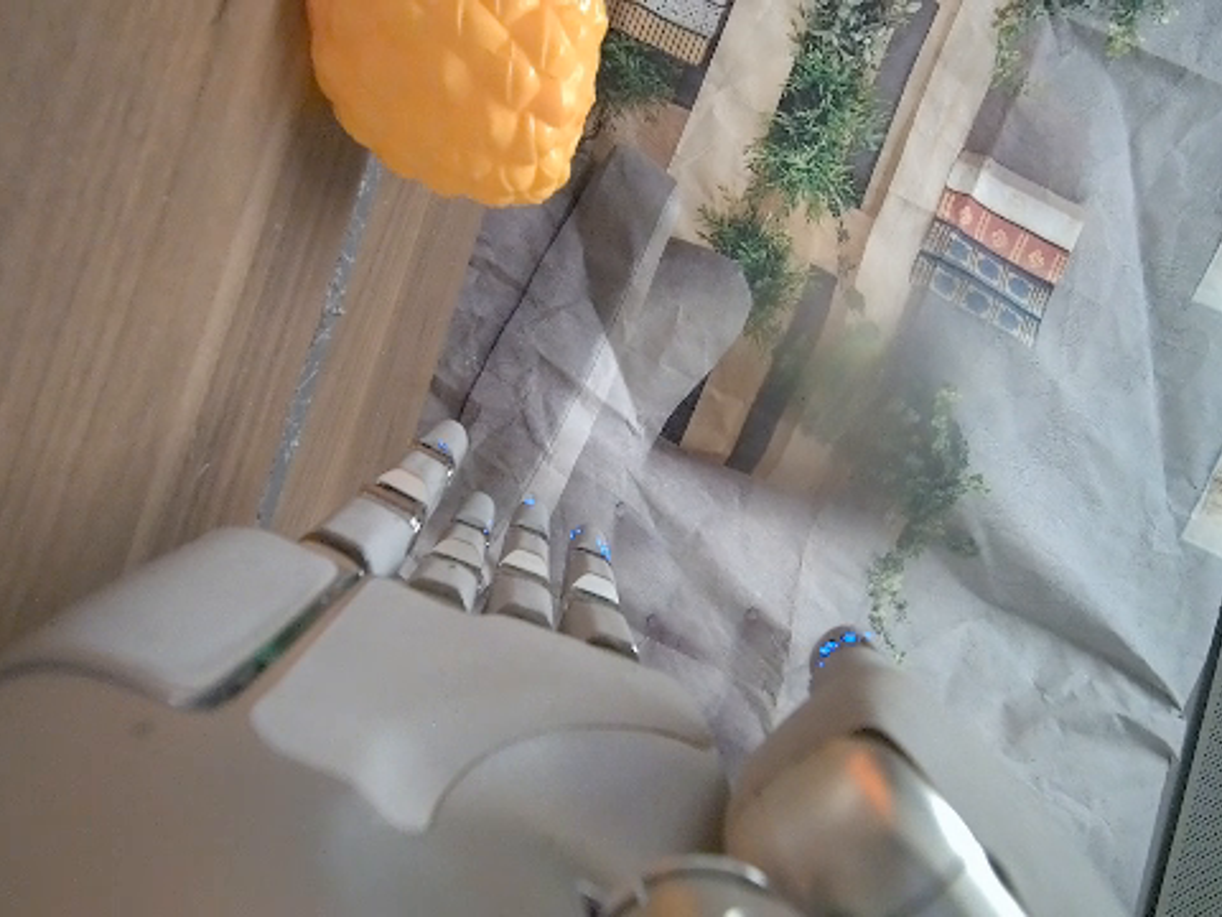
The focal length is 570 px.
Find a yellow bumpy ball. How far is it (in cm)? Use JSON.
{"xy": [454, 77], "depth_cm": 16.9}
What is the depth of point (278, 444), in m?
0.253
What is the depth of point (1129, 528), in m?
0.564
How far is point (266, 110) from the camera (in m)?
0.177
